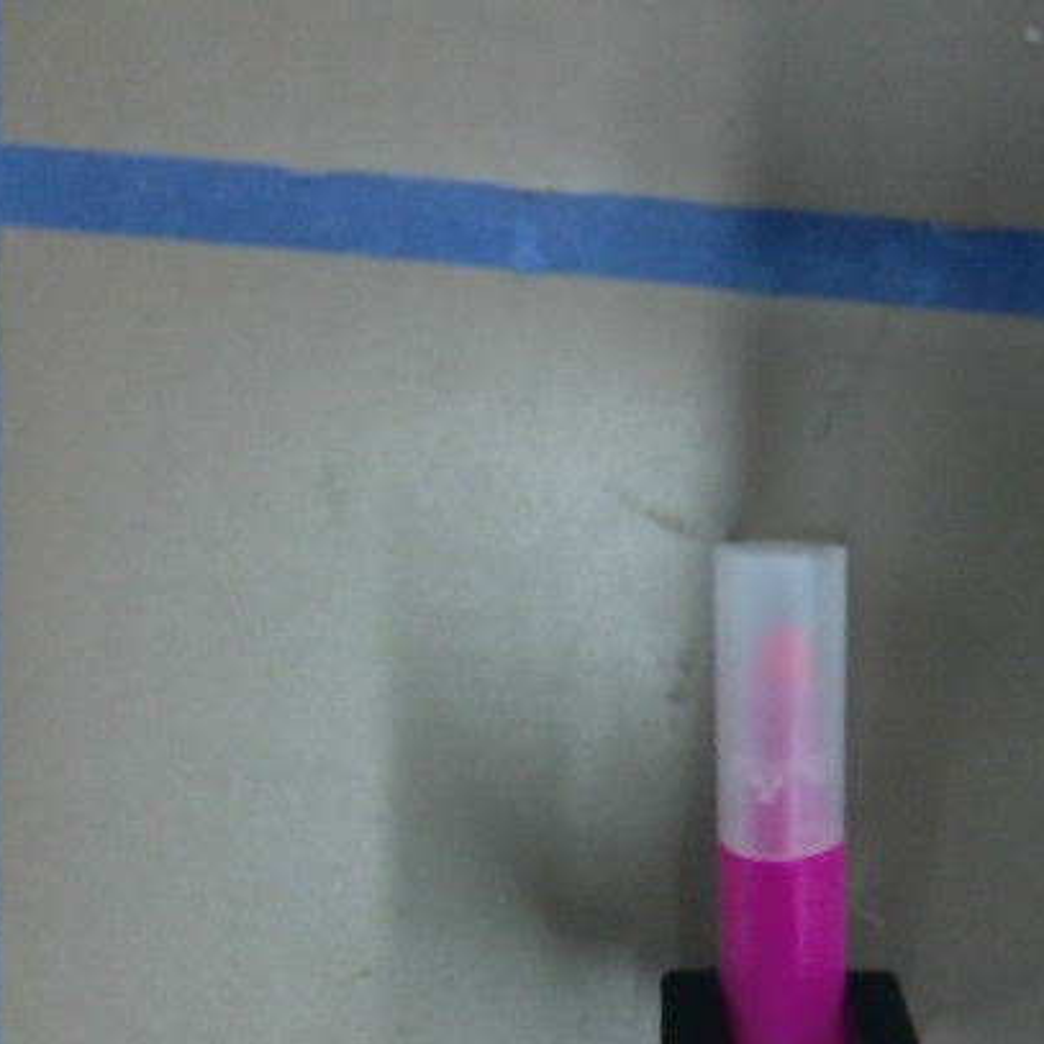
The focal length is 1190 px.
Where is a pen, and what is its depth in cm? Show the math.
Position in the image: (778, 591)
Opposite edges: (722, 886), (842, 886)
Apparent span = 842 - 722 = 120 px
True span: about 1.4 cm
Depth = focal length * true span / apparent span = 1190 * 1.4 / 120 = 13.9 cm
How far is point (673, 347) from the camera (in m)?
0.148
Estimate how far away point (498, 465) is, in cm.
15.1
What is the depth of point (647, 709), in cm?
15.6
